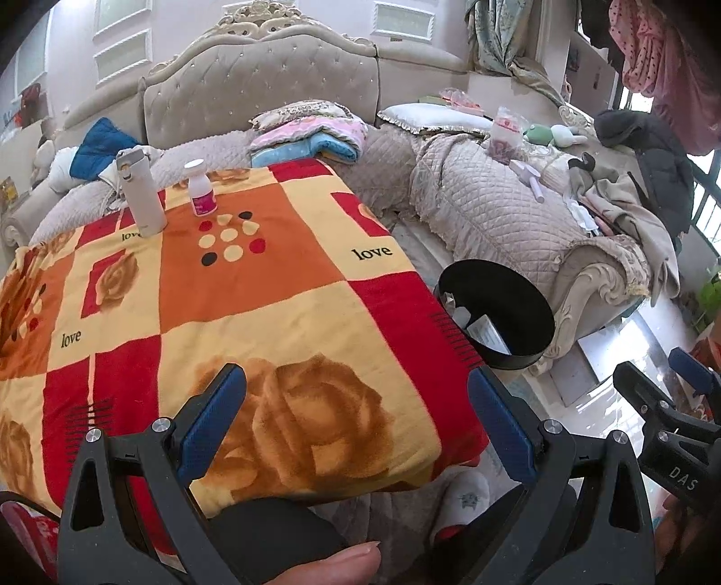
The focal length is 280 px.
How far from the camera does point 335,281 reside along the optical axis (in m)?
0.352

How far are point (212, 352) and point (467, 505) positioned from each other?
2.133 ft

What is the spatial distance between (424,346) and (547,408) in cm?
78.6

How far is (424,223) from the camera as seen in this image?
1296 millimetres

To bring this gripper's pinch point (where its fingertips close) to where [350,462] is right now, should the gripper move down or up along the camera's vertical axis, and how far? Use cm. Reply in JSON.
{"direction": "down", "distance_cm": 11.3}

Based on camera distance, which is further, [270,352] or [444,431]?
[270,352]

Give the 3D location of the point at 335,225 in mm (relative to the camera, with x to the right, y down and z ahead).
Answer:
(-34, -113, 442)

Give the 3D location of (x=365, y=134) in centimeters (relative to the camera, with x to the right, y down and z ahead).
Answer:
(4.3, -72.1, 110.2)

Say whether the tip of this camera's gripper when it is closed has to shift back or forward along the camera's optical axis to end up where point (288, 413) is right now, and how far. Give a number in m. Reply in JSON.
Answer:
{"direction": "forward", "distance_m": 0.108}

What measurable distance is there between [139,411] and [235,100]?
1.615m

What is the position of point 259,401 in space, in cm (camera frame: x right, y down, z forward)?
(-9.3, 10.4, 24.4)

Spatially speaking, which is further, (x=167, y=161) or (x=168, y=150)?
(x=168, y=150)

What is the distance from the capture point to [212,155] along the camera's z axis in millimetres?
994

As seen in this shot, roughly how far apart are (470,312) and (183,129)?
171.5 cm

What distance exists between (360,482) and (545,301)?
38.2 cm

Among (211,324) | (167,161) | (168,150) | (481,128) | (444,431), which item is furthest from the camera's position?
(481,128)

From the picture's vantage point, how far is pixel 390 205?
4.349 ft

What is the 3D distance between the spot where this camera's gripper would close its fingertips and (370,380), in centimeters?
14.4

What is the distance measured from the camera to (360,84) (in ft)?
4.470

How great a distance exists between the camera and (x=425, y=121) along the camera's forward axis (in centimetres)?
126.7

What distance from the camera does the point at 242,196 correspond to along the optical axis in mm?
512

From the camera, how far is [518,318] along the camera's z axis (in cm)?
43.3

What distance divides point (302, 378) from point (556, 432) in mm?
236

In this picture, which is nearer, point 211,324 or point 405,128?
point 211,324

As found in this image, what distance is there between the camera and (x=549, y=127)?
1.069m

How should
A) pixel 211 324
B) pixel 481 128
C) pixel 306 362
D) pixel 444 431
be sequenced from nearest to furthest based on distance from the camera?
1. pixel 444 431
2. pixel 306 362
3. pixel 211 324
4. pixel 481 128

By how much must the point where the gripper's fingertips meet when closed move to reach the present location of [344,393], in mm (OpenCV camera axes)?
(-11, 60, 124)
